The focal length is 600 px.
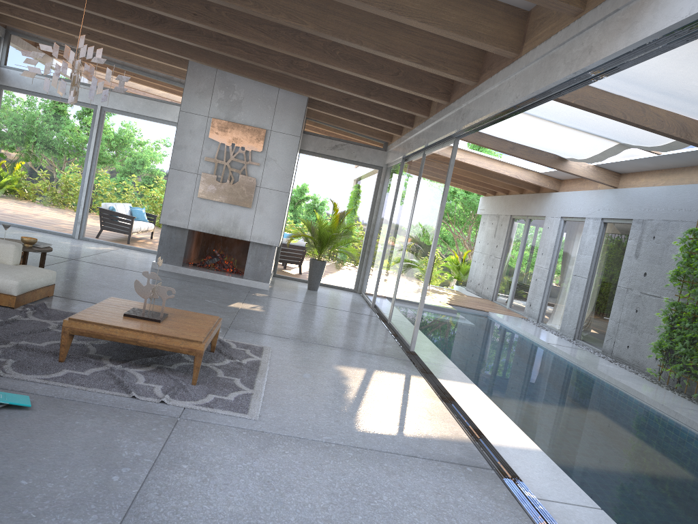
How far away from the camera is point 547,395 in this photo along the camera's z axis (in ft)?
23.1

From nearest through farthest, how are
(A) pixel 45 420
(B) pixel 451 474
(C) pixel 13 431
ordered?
(C) pixel 13 431 < (A) pixel 45 420 < (B) pixel 451 474

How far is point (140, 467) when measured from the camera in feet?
10.4

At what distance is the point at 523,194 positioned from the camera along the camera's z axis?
1619cm

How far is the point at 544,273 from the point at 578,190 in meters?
2.03

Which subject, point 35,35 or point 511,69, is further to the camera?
point 35,35

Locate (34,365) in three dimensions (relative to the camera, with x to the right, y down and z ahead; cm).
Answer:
(-225, 74, 433)

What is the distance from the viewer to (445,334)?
998 centimetres

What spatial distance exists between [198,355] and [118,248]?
26.8ft

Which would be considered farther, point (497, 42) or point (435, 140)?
point (435, 140)

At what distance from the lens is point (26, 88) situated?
38.7ft

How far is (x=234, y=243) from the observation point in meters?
12.4

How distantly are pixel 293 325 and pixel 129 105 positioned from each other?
6768 millimetres

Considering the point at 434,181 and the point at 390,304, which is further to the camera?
the point at 390,304

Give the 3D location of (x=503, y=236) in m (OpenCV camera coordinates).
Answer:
(4.37, -0.72, 17.12)

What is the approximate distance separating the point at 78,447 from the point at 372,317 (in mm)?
6816

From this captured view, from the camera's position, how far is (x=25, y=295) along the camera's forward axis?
5.94m

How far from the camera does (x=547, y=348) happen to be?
1079 cm

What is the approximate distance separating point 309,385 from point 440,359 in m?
2.71

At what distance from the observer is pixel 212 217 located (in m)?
10.3

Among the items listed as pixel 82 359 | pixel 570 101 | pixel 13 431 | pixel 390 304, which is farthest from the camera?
pixel 390 304

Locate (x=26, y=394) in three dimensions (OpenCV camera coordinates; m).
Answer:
(-2.03, 0.83, 3.80)

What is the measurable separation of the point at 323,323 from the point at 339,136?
531 centimetres
